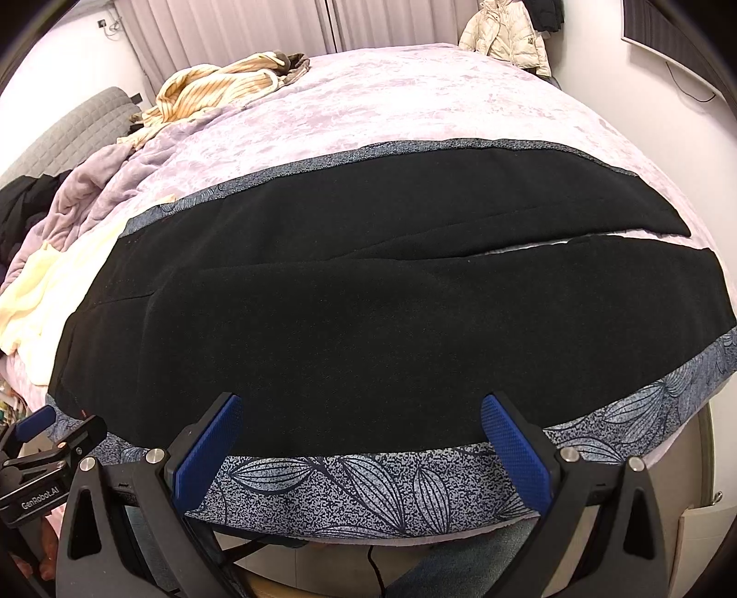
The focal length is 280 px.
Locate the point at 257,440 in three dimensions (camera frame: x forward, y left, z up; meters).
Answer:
(0.145, 0.060, -0.072)

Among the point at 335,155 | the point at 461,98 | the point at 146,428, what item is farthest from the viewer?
the point at 461,98

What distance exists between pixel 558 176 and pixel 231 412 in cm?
33.0

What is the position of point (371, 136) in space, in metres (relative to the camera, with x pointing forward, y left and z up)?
(0.317, -0.012, 0.233)

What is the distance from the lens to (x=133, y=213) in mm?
380

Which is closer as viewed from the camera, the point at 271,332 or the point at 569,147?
the point at 271,332

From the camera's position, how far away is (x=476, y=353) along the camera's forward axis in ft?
0.49

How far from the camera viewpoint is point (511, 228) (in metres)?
0.19

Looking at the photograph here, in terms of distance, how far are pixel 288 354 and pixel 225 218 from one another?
0.19 meters

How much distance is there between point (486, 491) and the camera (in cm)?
12.0

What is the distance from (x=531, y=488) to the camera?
62mm

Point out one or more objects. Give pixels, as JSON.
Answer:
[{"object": "cream jacket", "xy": [506, 32]}]

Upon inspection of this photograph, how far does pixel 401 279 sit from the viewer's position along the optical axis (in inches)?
6.91

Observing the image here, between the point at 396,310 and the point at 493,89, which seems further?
the point at 493,89

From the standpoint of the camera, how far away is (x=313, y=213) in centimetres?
23.6

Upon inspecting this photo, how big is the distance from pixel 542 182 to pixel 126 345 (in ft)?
1.34

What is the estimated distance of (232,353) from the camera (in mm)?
155

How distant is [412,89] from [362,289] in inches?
20.26
